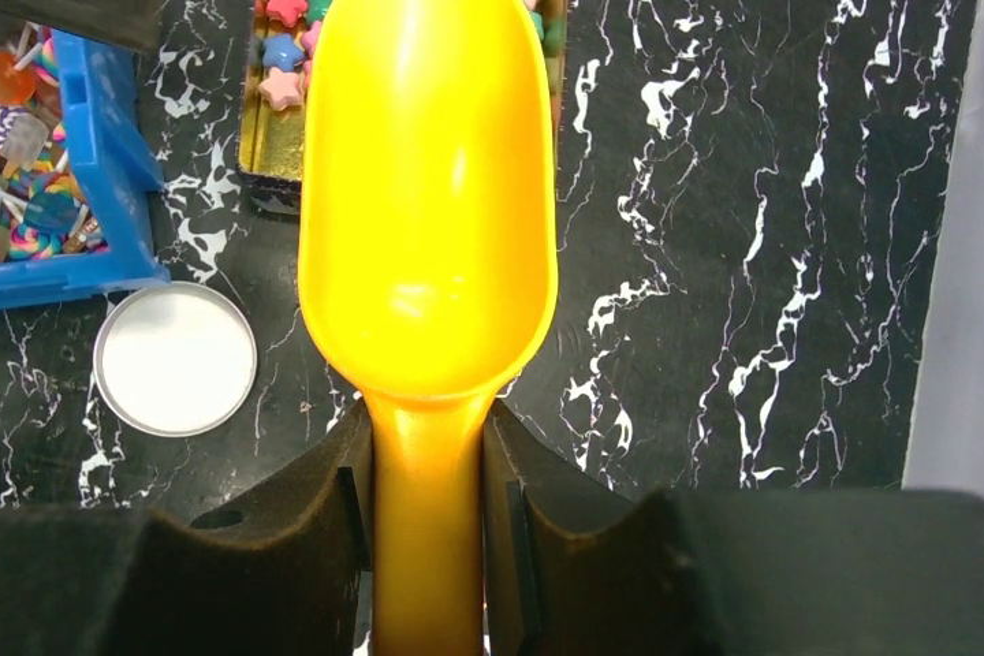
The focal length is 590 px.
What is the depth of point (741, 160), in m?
0.407
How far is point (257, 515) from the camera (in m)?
0.075
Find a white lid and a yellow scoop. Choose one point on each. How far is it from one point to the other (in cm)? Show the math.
White lid: pixel (174, 358), depth ≈ 33.1 cm
Yellow scoop: pixel (428, 205), depth ≈ 15.4 cm
Difference in the image plane ≈ 15.2 cm
Depth difference = 33.1 - 15.4 = 17.7 cm
Distance = √(difference in the image plane² + depth difference²) = √(15.2² + 17.7²) = 23.3 cm
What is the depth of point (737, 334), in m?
0.398
